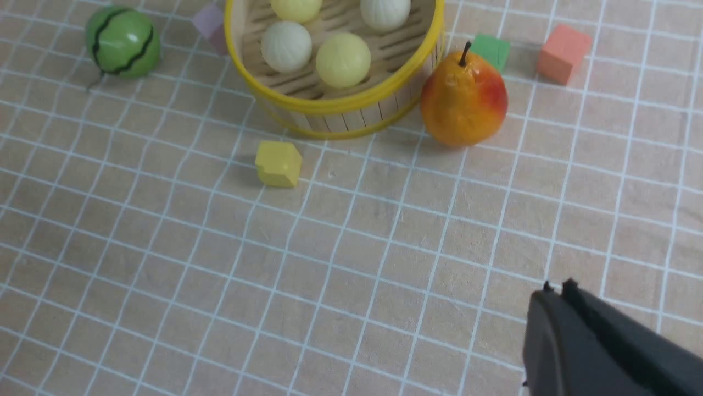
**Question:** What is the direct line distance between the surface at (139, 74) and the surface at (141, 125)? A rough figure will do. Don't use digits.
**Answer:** Six centimetres.

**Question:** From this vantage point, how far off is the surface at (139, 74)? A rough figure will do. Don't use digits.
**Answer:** Fifty-seven centimetres.

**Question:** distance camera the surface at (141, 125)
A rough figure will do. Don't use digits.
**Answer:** Fifty-nine centimetres.

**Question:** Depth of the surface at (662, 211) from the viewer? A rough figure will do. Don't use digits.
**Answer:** Forty-five centimetres.

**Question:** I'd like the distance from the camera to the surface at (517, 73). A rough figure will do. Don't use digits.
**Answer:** Fifty-two centimetres.

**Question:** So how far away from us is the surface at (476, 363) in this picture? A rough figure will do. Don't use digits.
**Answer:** Forty-four centimetres.

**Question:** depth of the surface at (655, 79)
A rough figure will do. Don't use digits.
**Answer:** Forty-nine centimetres.

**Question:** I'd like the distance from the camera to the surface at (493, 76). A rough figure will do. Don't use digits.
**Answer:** Forty-five centimetres.

